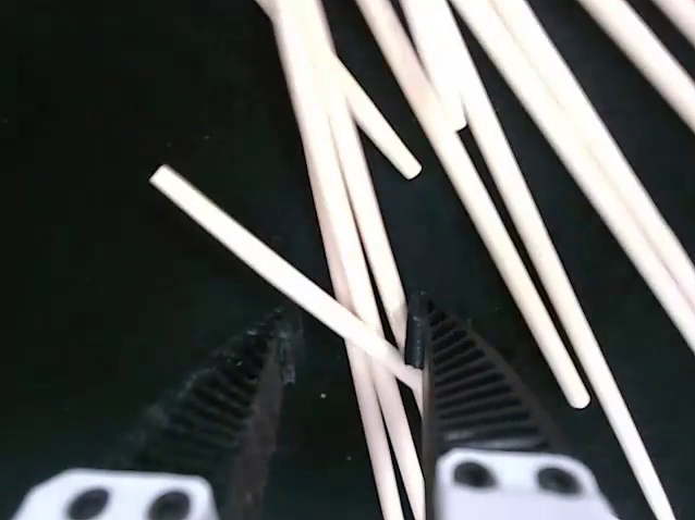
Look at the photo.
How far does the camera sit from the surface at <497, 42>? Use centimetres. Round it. 11 cm.
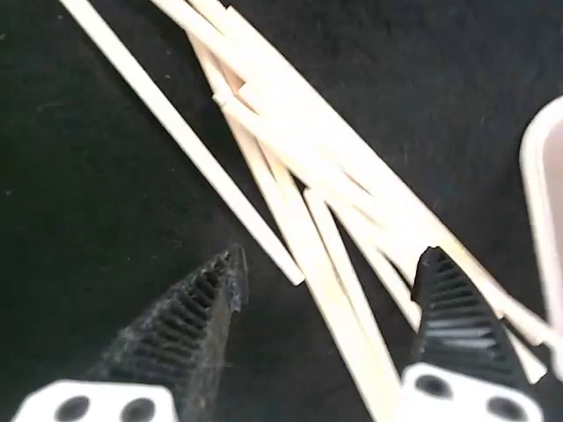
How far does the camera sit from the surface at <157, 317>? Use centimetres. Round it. 10 cm.
